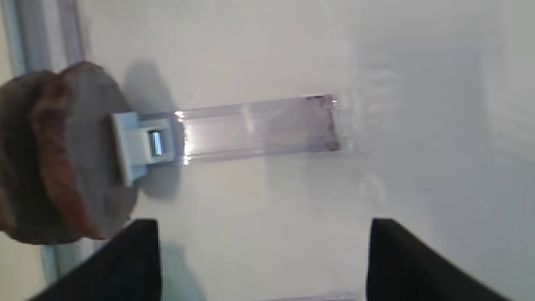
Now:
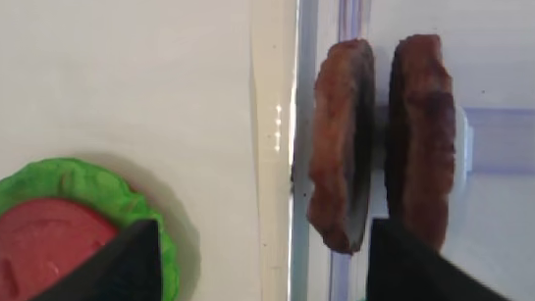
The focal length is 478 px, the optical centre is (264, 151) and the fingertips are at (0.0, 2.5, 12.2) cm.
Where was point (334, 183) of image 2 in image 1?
out of view
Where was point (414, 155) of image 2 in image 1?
[42, 159]
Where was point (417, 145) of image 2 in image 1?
[41, 152]
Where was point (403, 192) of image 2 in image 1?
[46, 189]
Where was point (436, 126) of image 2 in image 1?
[45, 136]
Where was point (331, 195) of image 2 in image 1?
out of view
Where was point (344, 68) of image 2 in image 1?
out of view
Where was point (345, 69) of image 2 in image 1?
out of view
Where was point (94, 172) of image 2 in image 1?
out of view
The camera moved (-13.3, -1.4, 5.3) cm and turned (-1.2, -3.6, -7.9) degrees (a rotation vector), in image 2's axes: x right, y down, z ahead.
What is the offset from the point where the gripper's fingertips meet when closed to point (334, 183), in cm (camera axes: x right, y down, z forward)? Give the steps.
In image 1: out of view, so can't triangulate
Estimated depth ≈ 16.9 cm
Right of the camera = (x − centre x) × depth / focal length = (334 − 264) × 16.9 / 478 = 2.5 cm
Down from the camera = (y − centre y) × depth / focal length = (183 − 151) × 16.9 / 478 = 1.1 cm
From the fingertips = (right, down, depth) − fingertips = (2.5, 1.1, 16.9) − (0.0, 2.5, 12.2) = (2.5, -1.4, 4.7) cm
Would closing now pinch that exact spot? no
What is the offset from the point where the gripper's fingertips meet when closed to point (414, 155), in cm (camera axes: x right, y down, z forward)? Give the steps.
In image 1: (42, 159)
Lens distortion: small
Corrected for the turn = (42, 159) rotated by (1.2, 3.6, 7.9) degrees = (79, 121)
Parallax in x = 79 − 414 = -335 px
Pixels from centre = 79 − 264 = -185 px
Depth = (focal length × move right − pixels from centre × move ahead) / parallax = (478 × (-13.3) − (-185) × 5.3) / (-335) = (-6357.4 − (-980.5)) / (-335) = -5376.9 / (-335) = 16.1 cm
Right of the camera = (x − centre x) × depth / focal length = (414 − 264) × 16.1 / 478 = 5.1 cm
Down from the camera = (y − centre y) × depth / focal length = (155 − 151) × 16.1 / 478 = 0.1 cm
From the fingertips = (right, down, depth) − fingertips = (5.1, 0.1, 16.1) − (0.0, 2.5, 12.2) = (5.1, -2.4, 3.9) cm
Would closing now pinch that exact spot? no
